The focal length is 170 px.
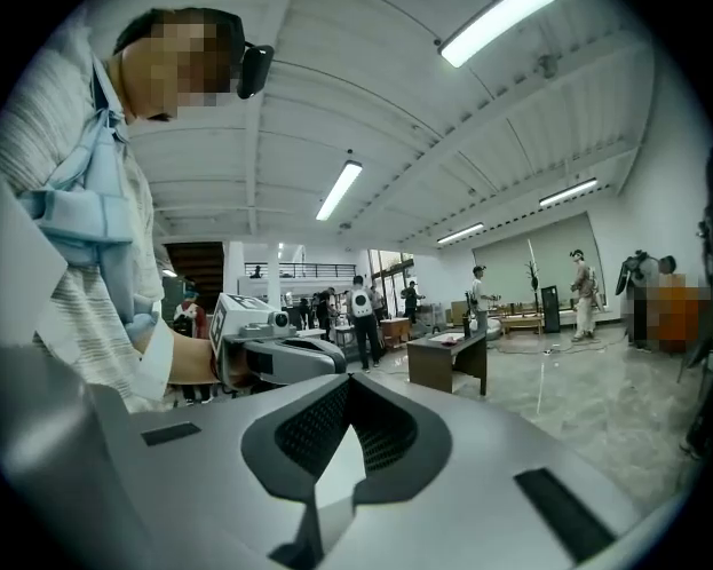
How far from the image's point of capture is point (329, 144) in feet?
5.24

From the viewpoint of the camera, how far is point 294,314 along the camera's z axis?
3411 mm

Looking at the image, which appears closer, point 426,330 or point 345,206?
point 345,206

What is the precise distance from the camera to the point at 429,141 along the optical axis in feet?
5.26

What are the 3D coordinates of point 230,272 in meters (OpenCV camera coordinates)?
(-2.651, -0.262, 3.144)

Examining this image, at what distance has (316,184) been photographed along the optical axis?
223.2cm

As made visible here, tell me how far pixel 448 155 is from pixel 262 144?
2061 mm

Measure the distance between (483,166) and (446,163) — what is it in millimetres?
625

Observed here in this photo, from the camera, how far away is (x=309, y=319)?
3617 millimetres

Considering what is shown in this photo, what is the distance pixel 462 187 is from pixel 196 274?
5.49m

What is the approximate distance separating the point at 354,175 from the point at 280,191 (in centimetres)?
119.4

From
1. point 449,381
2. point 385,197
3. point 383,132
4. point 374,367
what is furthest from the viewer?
point 374,367

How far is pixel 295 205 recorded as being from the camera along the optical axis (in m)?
2.64

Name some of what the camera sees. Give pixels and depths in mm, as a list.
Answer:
- dark desk [449,356]: 1179 mm

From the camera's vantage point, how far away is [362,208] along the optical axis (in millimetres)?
3006

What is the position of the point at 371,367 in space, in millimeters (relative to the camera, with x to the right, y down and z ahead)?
(279, 1532, 2991)

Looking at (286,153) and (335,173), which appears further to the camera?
(335,173)

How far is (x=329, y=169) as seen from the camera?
1.99 m
